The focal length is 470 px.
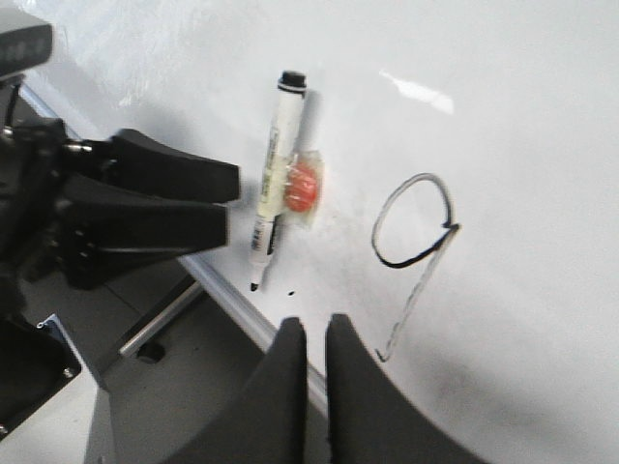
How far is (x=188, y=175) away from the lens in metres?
0.269

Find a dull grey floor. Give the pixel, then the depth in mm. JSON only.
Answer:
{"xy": [194, 371], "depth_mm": 1341}

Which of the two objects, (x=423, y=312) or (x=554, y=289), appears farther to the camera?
(x=423, y=312)

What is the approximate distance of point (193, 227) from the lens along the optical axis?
0.756 feet

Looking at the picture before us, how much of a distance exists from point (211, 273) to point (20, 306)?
176mm

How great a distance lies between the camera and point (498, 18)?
195 mm

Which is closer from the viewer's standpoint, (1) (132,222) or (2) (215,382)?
(1) (132,222)

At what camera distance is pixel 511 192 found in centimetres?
20.2

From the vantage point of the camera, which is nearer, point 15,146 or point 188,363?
point 15,146

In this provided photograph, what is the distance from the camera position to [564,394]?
0.199m

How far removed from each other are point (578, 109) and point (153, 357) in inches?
54.59

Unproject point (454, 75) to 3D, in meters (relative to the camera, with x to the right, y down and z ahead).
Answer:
(0.063, -0.065, 0.212)

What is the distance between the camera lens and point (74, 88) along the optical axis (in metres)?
0.506

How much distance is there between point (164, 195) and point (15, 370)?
0.887ft

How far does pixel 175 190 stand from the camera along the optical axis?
0.264 m

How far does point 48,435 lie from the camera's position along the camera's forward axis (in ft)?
1.413

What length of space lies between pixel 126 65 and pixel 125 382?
1.191 m

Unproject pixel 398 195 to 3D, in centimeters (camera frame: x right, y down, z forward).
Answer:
(4.4, -1.3, 24.1)
